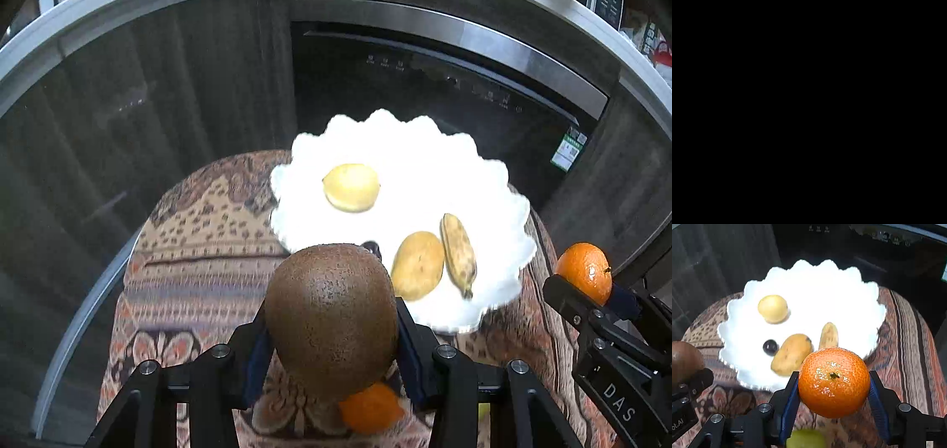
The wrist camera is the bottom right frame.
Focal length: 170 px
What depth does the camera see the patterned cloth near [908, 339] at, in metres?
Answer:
About 0.265 m.
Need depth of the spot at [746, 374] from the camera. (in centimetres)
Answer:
About 22.9 cm.
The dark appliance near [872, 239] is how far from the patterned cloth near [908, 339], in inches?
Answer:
About 9.9 in.
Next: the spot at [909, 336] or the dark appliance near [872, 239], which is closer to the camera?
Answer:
The spot at [909, 336].
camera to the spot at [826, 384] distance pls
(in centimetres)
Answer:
About 9.2 cm.
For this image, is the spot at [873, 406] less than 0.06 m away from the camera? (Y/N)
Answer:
N.
